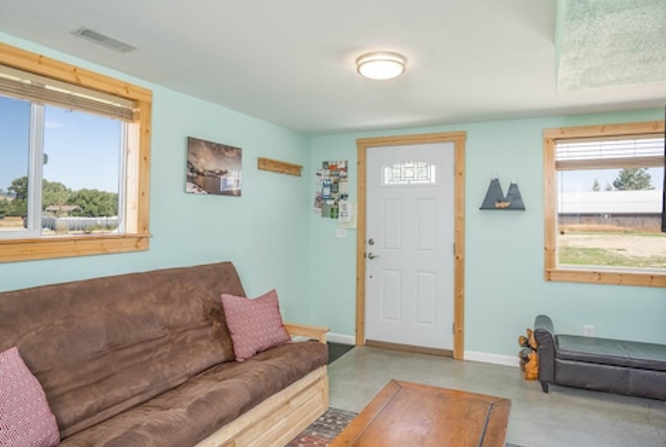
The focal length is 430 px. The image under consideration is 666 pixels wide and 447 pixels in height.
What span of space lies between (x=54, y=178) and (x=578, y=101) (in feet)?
12.3

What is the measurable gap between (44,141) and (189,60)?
3.05ft

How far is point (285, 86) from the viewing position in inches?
120

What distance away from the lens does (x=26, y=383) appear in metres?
1.81

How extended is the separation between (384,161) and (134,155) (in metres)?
2.53

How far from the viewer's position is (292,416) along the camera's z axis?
2.73 meters

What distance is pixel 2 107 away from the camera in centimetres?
227

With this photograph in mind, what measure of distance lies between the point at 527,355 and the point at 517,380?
0.23 meters

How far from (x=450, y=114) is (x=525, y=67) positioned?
49.9 inches

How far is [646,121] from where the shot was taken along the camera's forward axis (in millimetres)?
3492

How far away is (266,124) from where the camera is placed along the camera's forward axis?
4185mm

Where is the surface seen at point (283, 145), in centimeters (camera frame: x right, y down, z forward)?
(-51, -81, 445)

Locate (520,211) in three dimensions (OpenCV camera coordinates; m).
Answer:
(1.77, -0.12, 3.98)

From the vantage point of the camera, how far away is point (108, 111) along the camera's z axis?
9.04 feet

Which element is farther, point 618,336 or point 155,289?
point 618,336

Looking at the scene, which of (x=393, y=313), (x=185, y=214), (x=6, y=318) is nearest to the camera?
(x=6, y=318)

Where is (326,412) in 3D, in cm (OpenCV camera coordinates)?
(-4, 132, 307)

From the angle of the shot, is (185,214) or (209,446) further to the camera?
(185,214)

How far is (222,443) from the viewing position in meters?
2.16

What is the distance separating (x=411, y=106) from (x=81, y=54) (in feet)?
7.74

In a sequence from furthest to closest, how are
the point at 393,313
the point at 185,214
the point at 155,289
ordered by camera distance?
1. the point at 393,313
2. the point at 185,214
3. the point at 155,289

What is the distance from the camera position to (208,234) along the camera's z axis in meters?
3.50

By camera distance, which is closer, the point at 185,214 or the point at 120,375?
the point at 120,375
